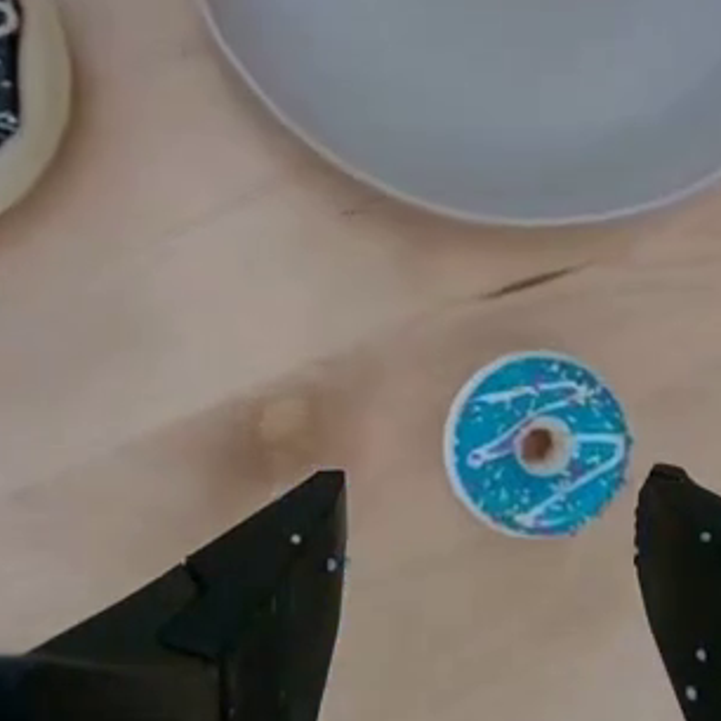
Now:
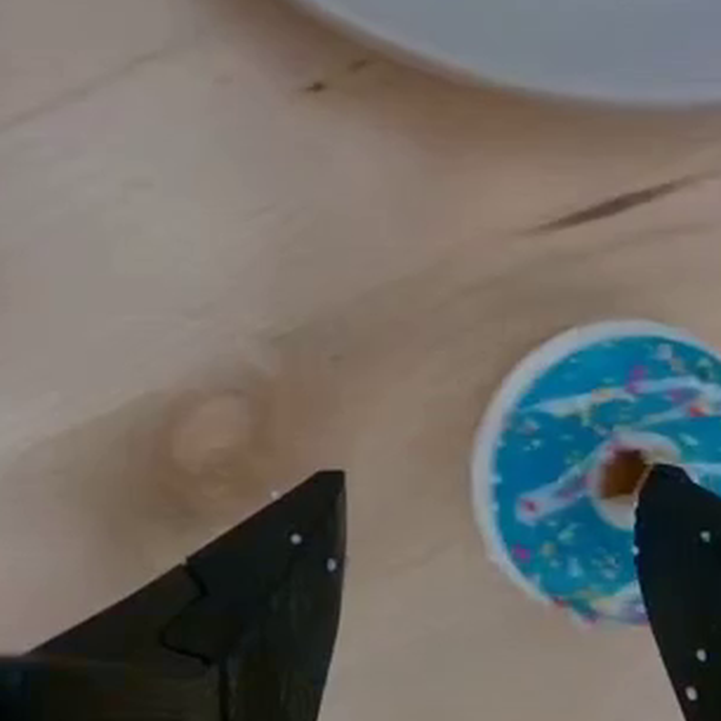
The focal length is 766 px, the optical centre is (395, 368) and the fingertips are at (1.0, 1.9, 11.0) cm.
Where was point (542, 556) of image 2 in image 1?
[484, 488]
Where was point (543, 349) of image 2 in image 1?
[486, 367]
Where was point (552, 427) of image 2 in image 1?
[488, 410]
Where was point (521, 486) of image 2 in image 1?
[471, 445]
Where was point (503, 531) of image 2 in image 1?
[460, 472]
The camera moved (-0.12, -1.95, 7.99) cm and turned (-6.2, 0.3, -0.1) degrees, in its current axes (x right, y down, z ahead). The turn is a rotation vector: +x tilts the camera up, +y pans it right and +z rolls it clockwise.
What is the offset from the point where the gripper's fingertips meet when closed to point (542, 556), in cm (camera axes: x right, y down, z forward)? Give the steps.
In image 1: (484, 488)
Lens distortion: small
With the camera's turn undone = (484, 488) rotated by (6.2, -0.3, 0.1) degrees = (479, 404)
Parallax in y = 404 - 556 = -152 px
Pixels from centre = 404 - 368 = 36 px
Depth = (focal length · move down - pixels from centre · move ahead) / parallax = (766 · (-1.95) - 36 · 7.99) / (-152) = (-1493.7 - 287.64) / (-152) = -1781.34 / (-152) = 11.7 cm
Right of the camera = (x - centre x) · depth / focal length = (542 - 395) · 11.7 / 766 = 2.2 cm
Down from the camera = (y - centre y) · depth / focal length = (556 - 368) · 11.7 / 766 = 2.9 cm
From the fingertips = (right, down, depth) - fingertips = (2.2, 2.9, 11.7) - (1.0, 1.9, 11.0) = (1.2, 1.0, 0.7) cm
Is that point where the fingertips would close? maybe
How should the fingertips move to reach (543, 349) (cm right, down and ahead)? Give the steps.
In image 1: (486, 367)
Lens distortion: small
With the camera's turn undone = (486, 367) rotated by (6.2, -0.3, 0.1) degrees = (483, 284)
Parallax in y = 284 - 349 = -65 px
Pixels from centre = 284 - 368 = -84 px
Depth = (focal length · move down - pixels from centre · move ahead) / parallax = (766 · (-1.95) - (-84) · 7.99) / (-65) = (-1493.7 - (-671.16)) / (-65) = -822.54 / (-65) = 12.7 cm
Right of the camera = (x - centre x) · depth / focal length = (543 - 395) · 12.7 / 766 = 2.5 cm
Down from the camera = (y - centre y) · depth / focal length = (349 - 368) · 12.7 / 766 = -0.3 cm
From the fingertips = (right, down, depth) - fingertips = (2.5, -0.3, 12.7) - (1.0, 1.9, 11.0) = (1.5, -2.2, 1.7) cm
Is that point where the fingertips would close? no
